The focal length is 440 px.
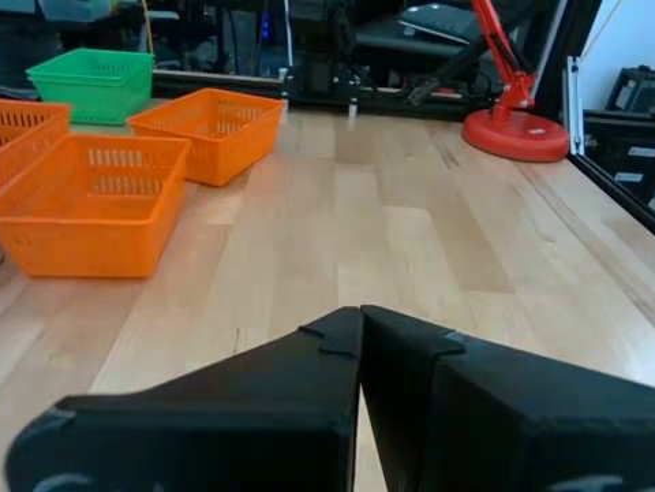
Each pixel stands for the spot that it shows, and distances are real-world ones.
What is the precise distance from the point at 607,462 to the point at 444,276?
1.200 feet

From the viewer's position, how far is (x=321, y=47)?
2.180 feet

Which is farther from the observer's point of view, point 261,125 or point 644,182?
point 644,182

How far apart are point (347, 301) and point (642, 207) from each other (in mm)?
390

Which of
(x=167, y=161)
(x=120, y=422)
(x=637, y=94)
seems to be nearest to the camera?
(x=120, y=422)

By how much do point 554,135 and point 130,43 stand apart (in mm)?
2156

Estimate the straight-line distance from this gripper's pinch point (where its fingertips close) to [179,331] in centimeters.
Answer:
25.1

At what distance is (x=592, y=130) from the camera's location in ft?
2.317

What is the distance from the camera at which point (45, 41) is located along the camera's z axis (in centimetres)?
181.5

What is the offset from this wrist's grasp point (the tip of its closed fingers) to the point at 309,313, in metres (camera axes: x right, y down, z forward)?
(-0.023, 0.032, 0.235)

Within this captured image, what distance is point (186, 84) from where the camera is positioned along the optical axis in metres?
0.753

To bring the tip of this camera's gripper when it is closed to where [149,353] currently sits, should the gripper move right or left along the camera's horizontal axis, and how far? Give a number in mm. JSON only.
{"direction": "left", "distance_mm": 134}

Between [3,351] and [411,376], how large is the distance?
32.6cm

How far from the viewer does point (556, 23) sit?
0.644 m

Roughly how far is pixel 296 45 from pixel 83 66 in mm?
324

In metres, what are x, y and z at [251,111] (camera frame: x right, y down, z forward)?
(-0.103, -0.183, 0.600)

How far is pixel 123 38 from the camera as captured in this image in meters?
2.032

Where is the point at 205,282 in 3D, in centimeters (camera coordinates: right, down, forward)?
(-10.2, 3.0, 36.8)

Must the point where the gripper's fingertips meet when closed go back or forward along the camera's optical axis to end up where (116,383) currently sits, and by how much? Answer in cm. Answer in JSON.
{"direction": "forward", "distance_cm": 17.1}

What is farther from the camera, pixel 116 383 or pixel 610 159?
pixel 610 159

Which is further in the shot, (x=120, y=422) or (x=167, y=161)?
(x=167, y=161)

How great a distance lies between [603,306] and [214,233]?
1.160 ft

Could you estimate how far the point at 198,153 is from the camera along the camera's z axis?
1.562 ft

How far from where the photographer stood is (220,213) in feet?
1.503

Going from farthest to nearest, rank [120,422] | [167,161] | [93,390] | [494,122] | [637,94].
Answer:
[637,94] > [494,122] > [167,161] > [93,390] > [120,422]

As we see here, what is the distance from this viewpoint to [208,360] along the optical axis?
0.981 ft

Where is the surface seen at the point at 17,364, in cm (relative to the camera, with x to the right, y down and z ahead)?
(-20.5, 7.8, 28.4)
